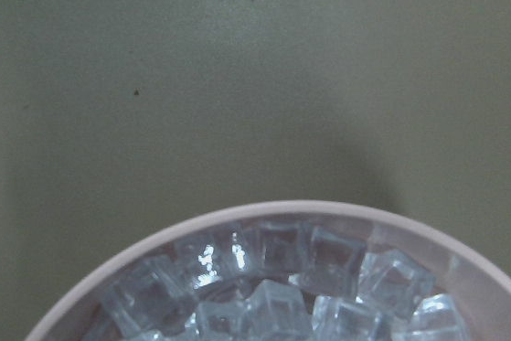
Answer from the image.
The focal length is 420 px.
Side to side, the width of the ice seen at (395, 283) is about twenty-nine millimetres.
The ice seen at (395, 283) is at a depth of one hundred sixty millimetres.
